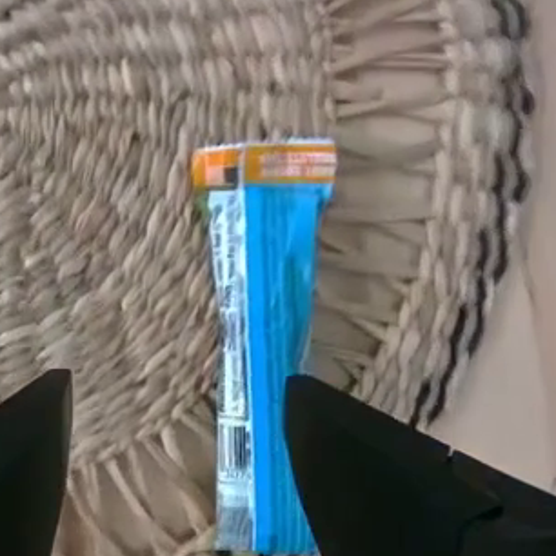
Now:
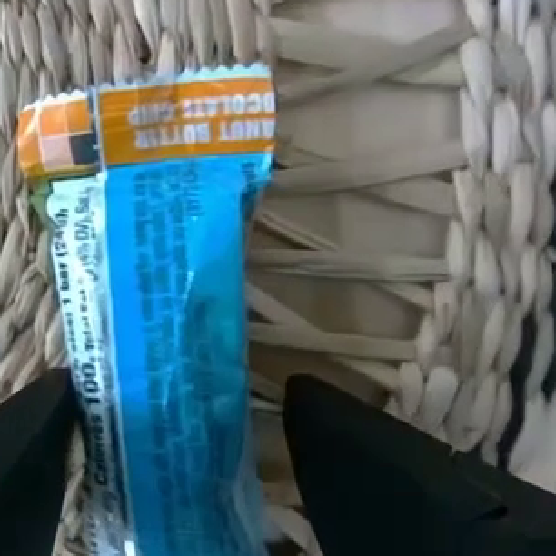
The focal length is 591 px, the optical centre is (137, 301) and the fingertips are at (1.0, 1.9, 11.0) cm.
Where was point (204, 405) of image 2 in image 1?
[292, 309]
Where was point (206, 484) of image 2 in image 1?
[289, 351]
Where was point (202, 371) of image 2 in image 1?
[291, 291]
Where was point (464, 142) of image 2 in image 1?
[434, 205]
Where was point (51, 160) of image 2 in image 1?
[211, 179]
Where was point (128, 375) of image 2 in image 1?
[253, 289]
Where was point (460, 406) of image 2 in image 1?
[420, 354]
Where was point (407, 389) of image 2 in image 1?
[391, 341]
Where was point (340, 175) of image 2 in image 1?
[366, 215]
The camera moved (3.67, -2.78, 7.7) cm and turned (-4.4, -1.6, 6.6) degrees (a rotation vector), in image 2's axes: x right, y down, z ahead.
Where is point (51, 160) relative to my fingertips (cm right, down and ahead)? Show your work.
Same point in image 1: (211, 179)
Lens distortion: small
With the camera's turn undone = (211, 179) rotated by (4.4, 1.6, -6.6) degrees = (212, 121)
Shift in x = 212 - 51 = 161 px
Pixels from centre = 212 - 137 = 75 px
Depth = (focal length × move right - pixels from centre × move ahead) / shift = (591 × 3.67 - 75 × 7.7) / 161 = (2168.97 - 577.5) / 161 = 1591.47 / 161 = 9.9 cm
Right of the camera = (x - centre x) × depth / focal length = (51 - 137) × 9.9 / 591 = -1.4 cm
Down from the camera = (y - centre y) × depth / focal length = (160 - 301) × 9.9 / 591 = -2.4 cm
From the fingertips = (right, down, depth) - fingertips = (-1.4, -2.4, 9.9) - (1.0, 1.9, 11.0) = (-2.4, -4.3, -1.1) cm
Would closing now pinch that exact spot? no
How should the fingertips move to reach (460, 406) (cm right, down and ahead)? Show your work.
Same point in image 1: (420, 354)
Lens distortion: small
With the camera's turn undone = (420, 354) rotated by (4.4, 1.6, -6.6) degrees = (442, 275)
Shift in y = 275 - 406 = -131 px
Pixels from centre = 275 - 301 = -26 px
Depth = (focal length × move down - pixels from centre × move ahead) / shift = (591 × (-2.78) - (-26) × 7.7) / (-131) = (-1642.98 - (-200.2)) / (-131) = -1442.78 / (-131) = 11.0 cm
Right of the camera = (x - centre x) × depth / focal length = (460 - 137) × 11.0 / 591 = 6.0 cm
Down from the camera = (y - centre y) × depth / focal length = (406 - 301) × 11.0 / 591 = 2.0 cm
From the fingertips = (right, down, depth) - fingertips = (6.0, 2.0, 11.0) - (1.0, 1.9, 11.0) = (5.0, 0.1, 0.0) cm
Would closing now pinch that exact spot? no
